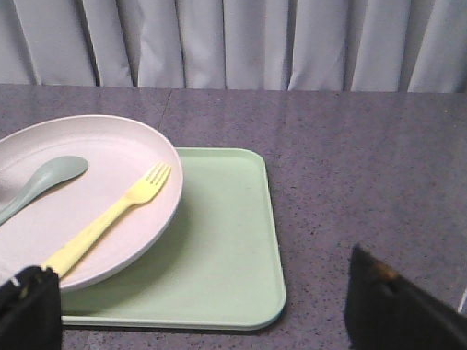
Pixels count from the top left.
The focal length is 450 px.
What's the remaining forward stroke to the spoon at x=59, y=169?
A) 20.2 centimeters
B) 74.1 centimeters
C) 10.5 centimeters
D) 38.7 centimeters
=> D
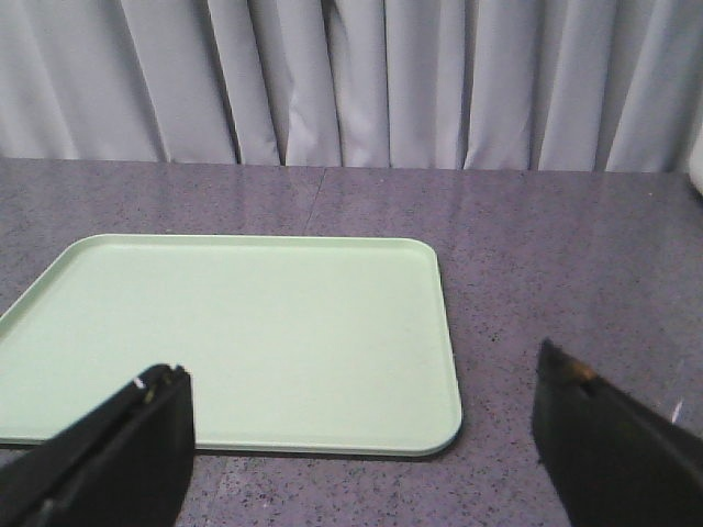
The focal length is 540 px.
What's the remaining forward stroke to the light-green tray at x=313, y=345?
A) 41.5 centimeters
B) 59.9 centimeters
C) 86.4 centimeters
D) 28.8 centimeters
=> D
